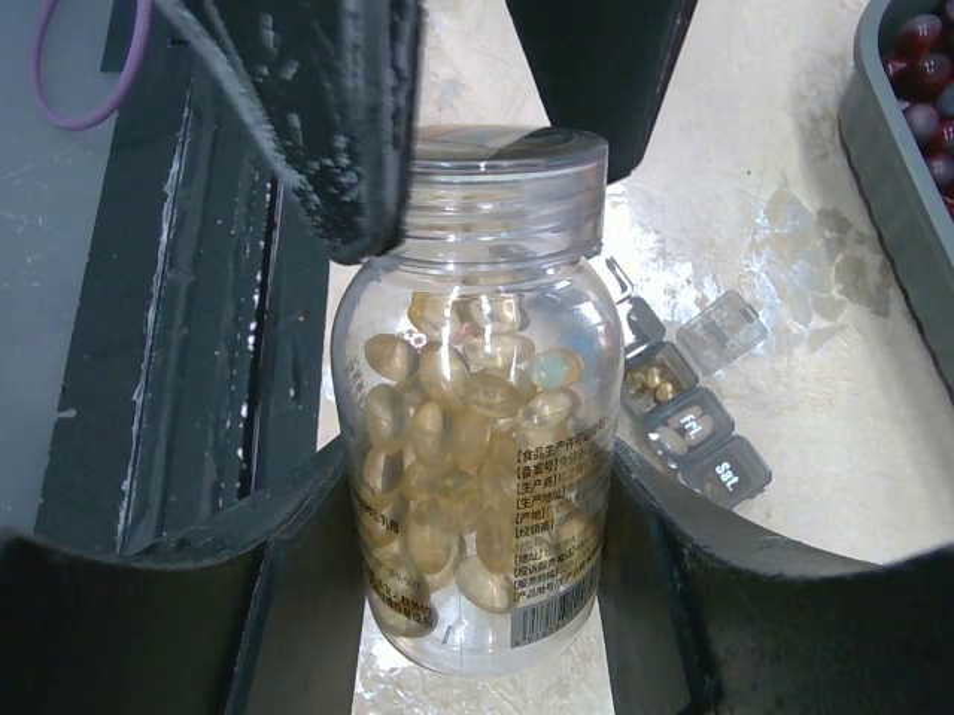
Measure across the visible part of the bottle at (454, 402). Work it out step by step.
True span ≈ 4.8 cm
Edge pixels: (337, 402), (617, 402)
Span in pixels = 617 - 337 = 280 px
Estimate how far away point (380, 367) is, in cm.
8.8
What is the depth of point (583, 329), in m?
0.090
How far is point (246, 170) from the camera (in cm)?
36.8
